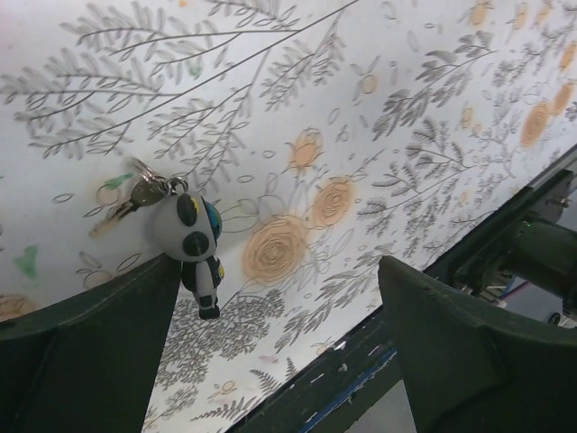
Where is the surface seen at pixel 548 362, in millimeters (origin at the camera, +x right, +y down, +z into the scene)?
(42, 22, 55)

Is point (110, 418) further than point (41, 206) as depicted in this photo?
No

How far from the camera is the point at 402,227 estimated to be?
0.810ft

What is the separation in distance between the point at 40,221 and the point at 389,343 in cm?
28.6

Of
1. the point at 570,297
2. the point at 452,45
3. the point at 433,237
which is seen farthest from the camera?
the point at 570,297

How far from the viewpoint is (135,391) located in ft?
0.352

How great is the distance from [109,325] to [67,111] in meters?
0.071

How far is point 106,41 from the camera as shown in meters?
0.111

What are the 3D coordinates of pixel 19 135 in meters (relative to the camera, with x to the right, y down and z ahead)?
(-0.082, -0.026, 0.109)

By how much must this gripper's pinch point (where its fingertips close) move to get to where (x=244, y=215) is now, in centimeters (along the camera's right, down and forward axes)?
(-1.6, -2.0, 1.9)

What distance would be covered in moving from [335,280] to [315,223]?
5.1 cm

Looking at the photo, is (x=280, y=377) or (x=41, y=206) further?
(x=280, y=377)

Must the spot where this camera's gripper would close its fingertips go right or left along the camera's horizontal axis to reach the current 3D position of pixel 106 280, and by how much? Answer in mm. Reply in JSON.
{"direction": "left", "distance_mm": 70}

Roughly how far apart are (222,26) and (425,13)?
11.4 centimetres

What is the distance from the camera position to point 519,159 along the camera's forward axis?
0.306 m

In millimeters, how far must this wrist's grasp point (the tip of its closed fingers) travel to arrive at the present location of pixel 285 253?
44

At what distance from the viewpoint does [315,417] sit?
29.2cm

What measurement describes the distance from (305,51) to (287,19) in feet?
0.051

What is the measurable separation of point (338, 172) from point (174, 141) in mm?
91

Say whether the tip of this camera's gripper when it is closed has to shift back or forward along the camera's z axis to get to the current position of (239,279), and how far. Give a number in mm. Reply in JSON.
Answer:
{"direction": "forward", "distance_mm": 33}

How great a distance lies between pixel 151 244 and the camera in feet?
0.484

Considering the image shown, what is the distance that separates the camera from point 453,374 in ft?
0.279

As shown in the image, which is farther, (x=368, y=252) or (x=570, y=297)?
(x=570, y=297)

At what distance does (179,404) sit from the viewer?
196 millimetres

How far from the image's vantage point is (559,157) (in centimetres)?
35.4

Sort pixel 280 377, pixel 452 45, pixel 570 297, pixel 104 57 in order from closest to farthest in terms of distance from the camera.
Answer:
pixel 104 57
pixel 452 45
pixel 280 377
pixel 570 297

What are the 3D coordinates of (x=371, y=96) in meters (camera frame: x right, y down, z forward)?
(0.047, -0.064, 0.182)
